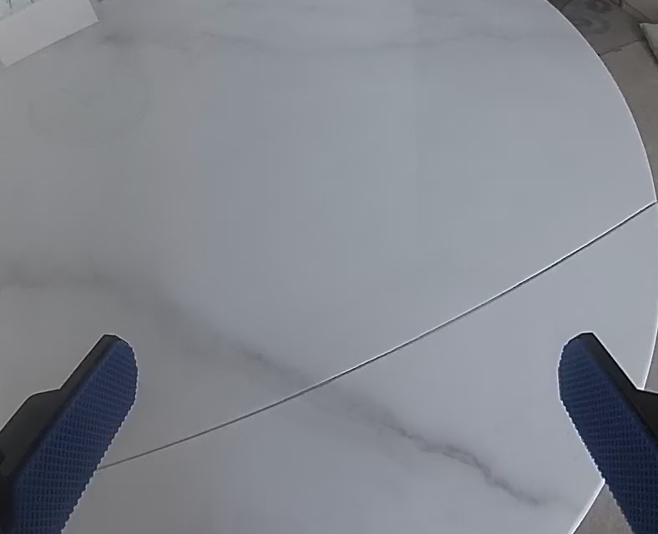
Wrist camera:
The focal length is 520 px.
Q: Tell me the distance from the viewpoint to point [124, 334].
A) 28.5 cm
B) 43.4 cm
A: B) 43.4 cm
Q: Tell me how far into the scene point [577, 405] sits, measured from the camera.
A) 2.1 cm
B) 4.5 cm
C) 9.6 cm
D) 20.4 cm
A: C) 9.6 cm
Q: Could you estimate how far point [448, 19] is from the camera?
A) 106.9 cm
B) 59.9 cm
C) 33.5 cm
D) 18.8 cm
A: B) 59.9 cm
